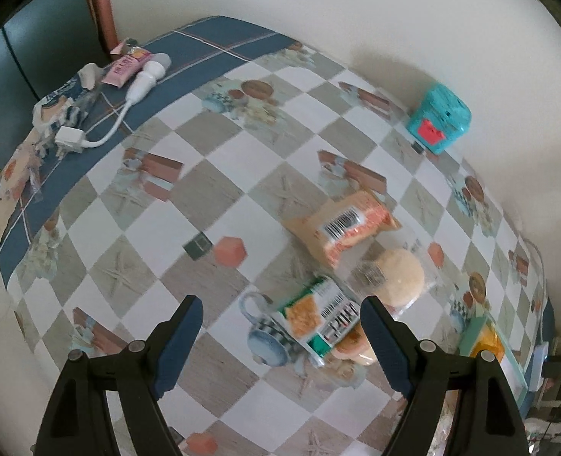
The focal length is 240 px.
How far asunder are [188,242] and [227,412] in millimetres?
170

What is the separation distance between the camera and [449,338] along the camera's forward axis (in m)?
0.213

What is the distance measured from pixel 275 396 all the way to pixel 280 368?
0.096 feet

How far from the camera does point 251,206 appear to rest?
9.30 inches

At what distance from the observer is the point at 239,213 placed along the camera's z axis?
232mm

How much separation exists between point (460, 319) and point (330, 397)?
20.0 centimetres

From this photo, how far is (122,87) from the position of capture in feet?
0.914

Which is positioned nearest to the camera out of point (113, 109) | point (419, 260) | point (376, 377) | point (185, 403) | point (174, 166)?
point (185, 403)

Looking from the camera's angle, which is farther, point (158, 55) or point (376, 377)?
point (158, 55)

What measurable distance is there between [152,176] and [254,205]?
0.406 ft

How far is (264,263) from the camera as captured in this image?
0.718 ft

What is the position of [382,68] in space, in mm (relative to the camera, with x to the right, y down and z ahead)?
(184, -290, 322)

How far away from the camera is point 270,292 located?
8.27 inches

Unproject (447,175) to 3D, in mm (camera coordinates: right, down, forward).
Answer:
(267, -86, 300)

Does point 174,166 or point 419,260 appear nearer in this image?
point 419,260

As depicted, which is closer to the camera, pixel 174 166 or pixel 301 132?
pixel 174 166

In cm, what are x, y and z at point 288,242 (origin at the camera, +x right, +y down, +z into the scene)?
(0.8, 1.5, 22.8)

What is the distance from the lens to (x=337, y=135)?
0.286m

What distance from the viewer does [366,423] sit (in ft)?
0.562

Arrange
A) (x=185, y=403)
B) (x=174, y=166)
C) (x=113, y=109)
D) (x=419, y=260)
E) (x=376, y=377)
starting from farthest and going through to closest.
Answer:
(x=113, y=109) > (x=174, y=166) > (x=419, y=260) > (x=376, y=377) > (x=185, y=403)

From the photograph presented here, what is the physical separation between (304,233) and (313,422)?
189 millimetres

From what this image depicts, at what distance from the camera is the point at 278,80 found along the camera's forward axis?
31.3 centimetres

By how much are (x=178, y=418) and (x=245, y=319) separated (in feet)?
0.418
